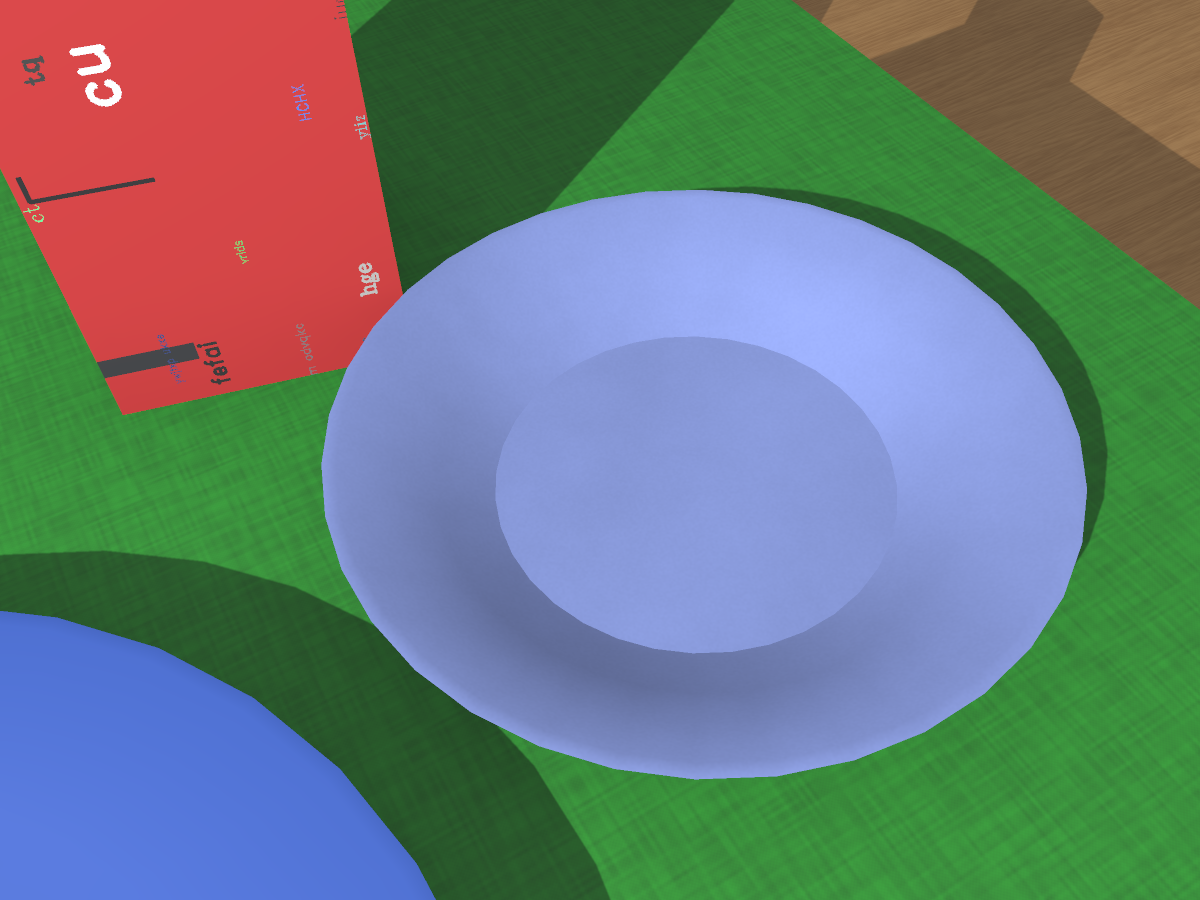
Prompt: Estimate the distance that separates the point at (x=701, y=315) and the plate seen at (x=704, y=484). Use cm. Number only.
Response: 5.2

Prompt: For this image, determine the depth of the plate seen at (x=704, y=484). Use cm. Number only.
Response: 26.9

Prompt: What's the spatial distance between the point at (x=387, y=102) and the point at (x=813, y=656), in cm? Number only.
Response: 23.0

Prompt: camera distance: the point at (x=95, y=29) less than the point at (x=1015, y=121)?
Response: yes

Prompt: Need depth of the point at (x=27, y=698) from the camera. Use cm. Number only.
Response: 22.2

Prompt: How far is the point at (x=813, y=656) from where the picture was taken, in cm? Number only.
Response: 23.6

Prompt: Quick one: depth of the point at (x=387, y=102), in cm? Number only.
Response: 37.3

